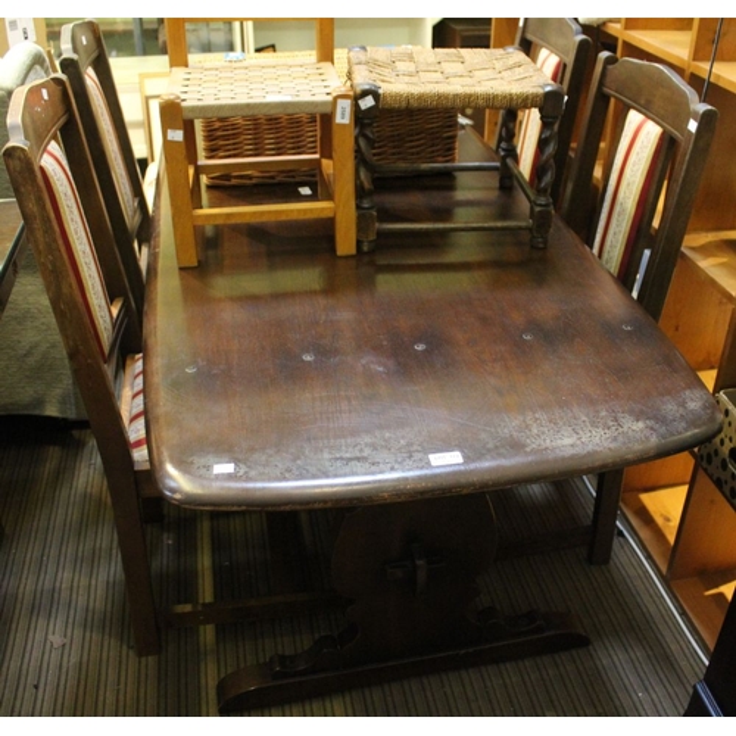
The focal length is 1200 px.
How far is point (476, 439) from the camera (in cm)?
163.4
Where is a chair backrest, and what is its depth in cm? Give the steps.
Location: (109, 144)
Endpoints: (77, 24), (142, 312)
Size in pixels = √((142 - 77)² + (312 - 24)²) = 295 px
Real size ≈ 58.7 cm
Depth = focal length × real size / size in pixels = 1200 × 58.7 / 295 = 238.8 cm
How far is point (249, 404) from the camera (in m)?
1.682
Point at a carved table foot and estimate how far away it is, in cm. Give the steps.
Location: (404, 608)
Endpoints: (218, 688), (492, 558)
Size in pixels = √((492 - 218)² + (688 - 558)²) = 303 px
Real size ≈ 50.2 cm
Depth = focal length × real size / size in pixels = 1200 × 50.2 / 303 = 198.8 cm
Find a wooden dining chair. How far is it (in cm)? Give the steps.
Location: (635, 197)
Endpoints: (604, 560), (648, 65)
Size in pixels = √((648 - 604)² + (560 - 65)²) = 497 px
Real size ≈ 86.3 cm
Depth = focal length × real size / size in pixels = 1200 × 86.3 / 497 = 208.4 cm
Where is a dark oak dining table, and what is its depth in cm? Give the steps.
Location: (401, 408)
Endpoints: (149, 417), (710, 399)
Size in pixels = √((710 - 149)² + (417 - 399)²) = 561 px
Real size ≈ 83.8 cm
Depth = focal length × real size / size in pixels = 1200 × 83.8 / 561 = 179.3 cm
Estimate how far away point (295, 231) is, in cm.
211.6
